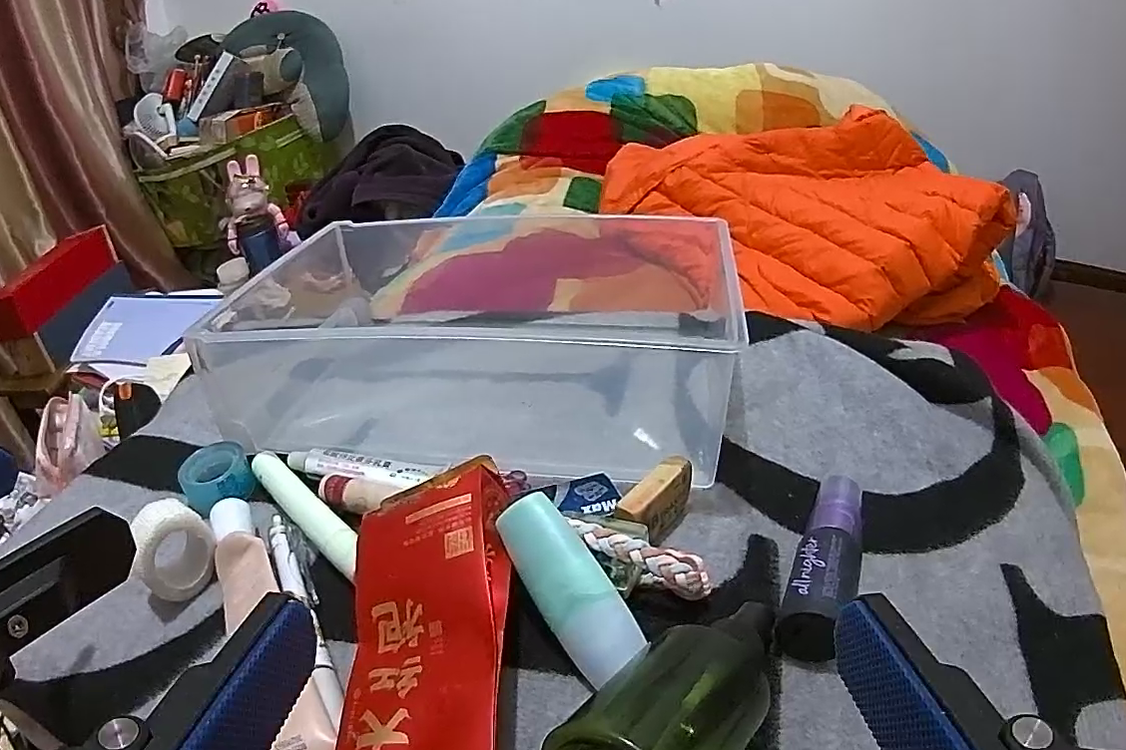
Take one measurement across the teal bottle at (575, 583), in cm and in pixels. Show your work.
Actual size ≈ 2.5 cm
Endpoints: (537, 609), (601, 566)
Size in the image = √((601 - 537)² + (609 - 566)²) = 77 px
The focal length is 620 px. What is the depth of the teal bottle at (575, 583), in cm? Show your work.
Distance = focal length × actual size / size in the image = 620 × 2.5 / 77 = 20.1 cm
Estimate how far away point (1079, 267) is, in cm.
154.7
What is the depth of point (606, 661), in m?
0.179
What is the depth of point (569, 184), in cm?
82.0
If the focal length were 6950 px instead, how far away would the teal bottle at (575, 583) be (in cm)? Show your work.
Distance = focal length × actual size / size in the image = 6950 × 2.5 / 77 = 225.6 cm
